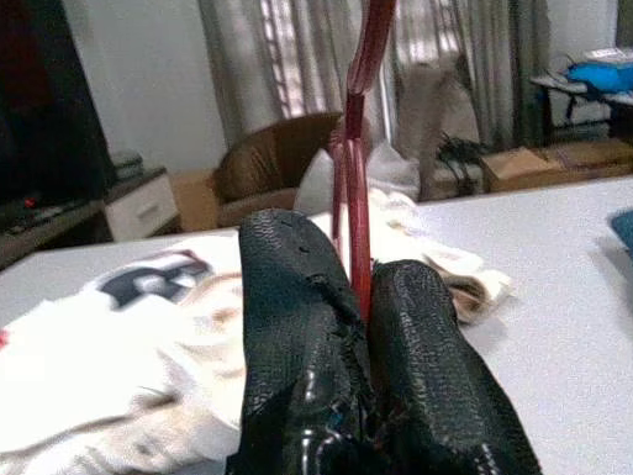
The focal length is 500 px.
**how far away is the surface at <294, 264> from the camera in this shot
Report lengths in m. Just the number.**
0.080

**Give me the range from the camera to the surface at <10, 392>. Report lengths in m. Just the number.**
0.296

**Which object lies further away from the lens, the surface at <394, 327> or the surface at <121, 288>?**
surface at <121, 288>

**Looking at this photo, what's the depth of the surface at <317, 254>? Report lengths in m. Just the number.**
0.084

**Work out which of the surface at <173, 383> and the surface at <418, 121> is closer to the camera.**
surface at <173, 383>

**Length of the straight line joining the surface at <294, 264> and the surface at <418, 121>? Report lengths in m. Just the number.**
1.304

